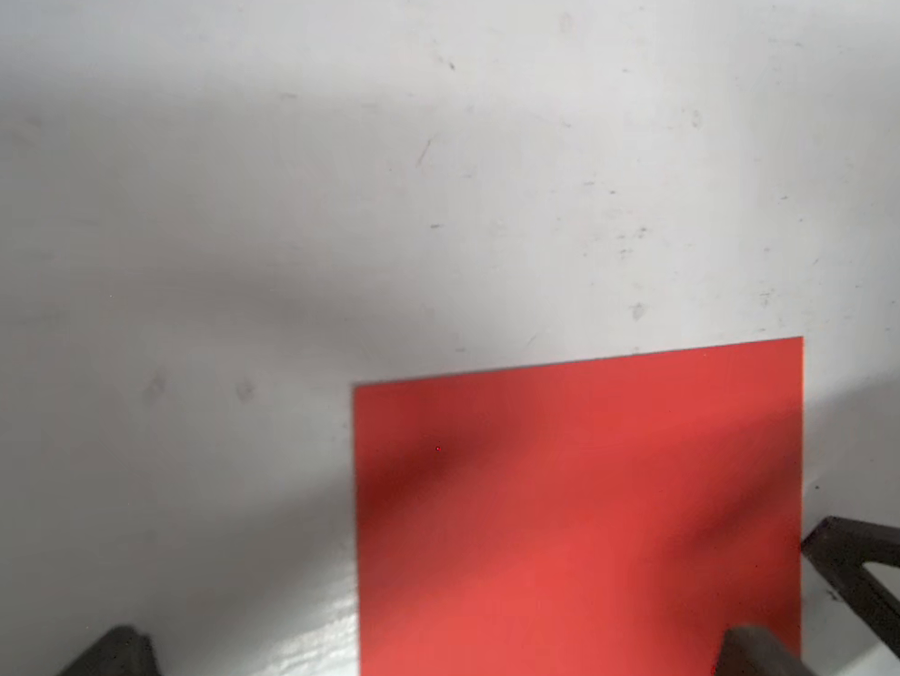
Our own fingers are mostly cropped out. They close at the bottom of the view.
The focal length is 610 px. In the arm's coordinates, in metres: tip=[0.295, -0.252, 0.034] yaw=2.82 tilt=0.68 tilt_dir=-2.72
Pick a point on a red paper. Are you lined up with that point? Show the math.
Red paper: pixel (578, 501)
Where the gripper would land, going straight down: (374, 588)
Error right in the picture ≈ 0.050 m
Error up in the picture ≈ 0.007 m
Picture right, in the arm's axes = (cos(yaw), sin(yaw)) = (cos(2.82), sin(2.82)) = (-0.949, 0.316)
Picture up, in the arm's axes = (-sin(yaw), cos(yaw)) = (-0.316, -0.949)
Move = error right × picture right + error up × picture up = 0.050 × (-0.949, 0.316) + 0.007 × (-0.316, -0.949) = (-0.050, 0.009) m
New position = tip + move = (0.295, -0.252) + (-0.050, 0.009) = (0.245, -0.243) m
Length of the move = √((-0.050)² + 0.009²) = 0.051 m
Lined up (within 0.02 m)? 0.051 ≥ 0.02, so no
